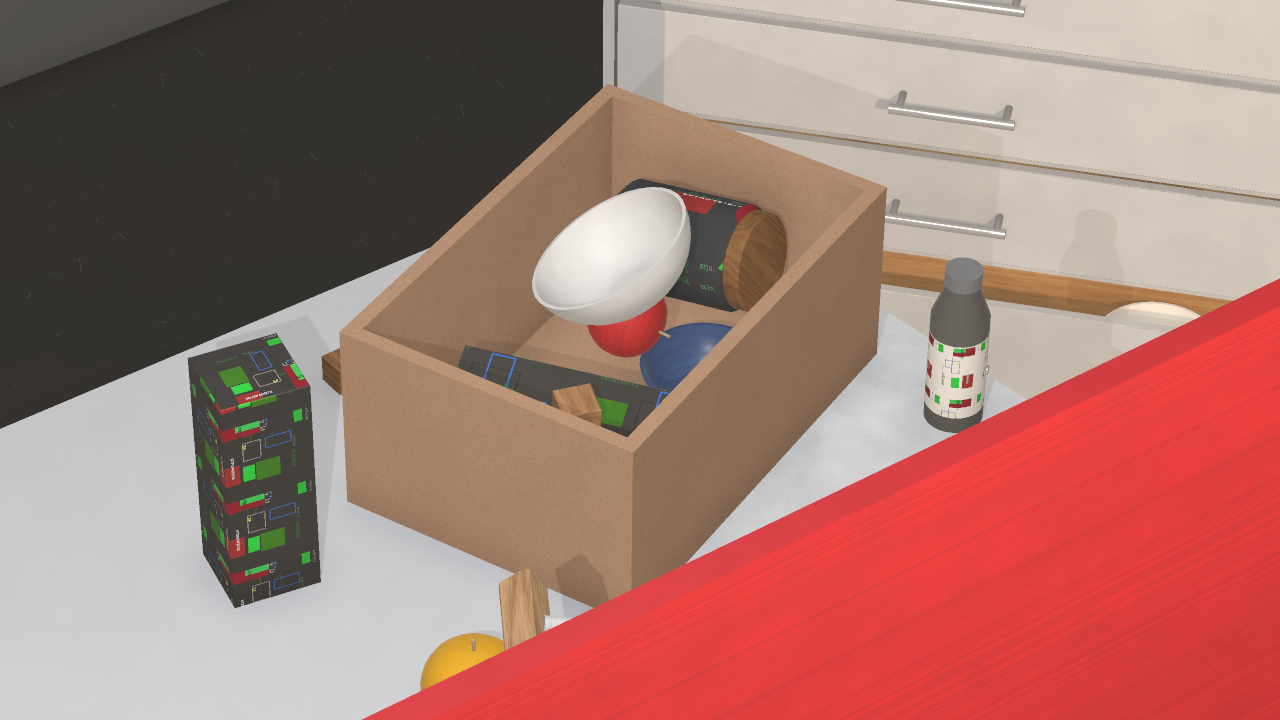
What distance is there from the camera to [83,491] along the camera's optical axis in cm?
316.3

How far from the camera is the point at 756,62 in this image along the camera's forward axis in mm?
4240

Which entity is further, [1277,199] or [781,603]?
[1277,199]

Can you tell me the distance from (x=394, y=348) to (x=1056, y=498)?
2.547 ft

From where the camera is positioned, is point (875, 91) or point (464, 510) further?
point (875, 91)

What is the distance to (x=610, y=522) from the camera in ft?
9.845

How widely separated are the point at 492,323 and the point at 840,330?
278 mm

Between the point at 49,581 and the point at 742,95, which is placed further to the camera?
the point at 742,95

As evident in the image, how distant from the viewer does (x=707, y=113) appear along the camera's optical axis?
4.295m

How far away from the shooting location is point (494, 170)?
194.88 inches

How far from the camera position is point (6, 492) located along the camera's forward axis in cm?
316.2

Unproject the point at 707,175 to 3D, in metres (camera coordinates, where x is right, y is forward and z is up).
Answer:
(0.055, 3.277, 0.149)

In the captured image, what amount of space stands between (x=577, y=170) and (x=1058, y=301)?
4.357 ft

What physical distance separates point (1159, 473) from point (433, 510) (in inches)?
31.97

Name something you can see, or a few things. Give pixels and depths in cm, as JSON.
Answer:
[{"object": "bowl", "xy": [615, 258], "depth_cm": 322.2}]

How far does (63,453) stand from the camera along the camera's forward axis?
3198mm

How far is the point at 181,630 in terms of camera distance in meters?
3.043

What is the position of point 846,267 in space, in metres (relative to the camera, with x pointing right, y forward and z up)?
(0.162, 3.180, 0.073)
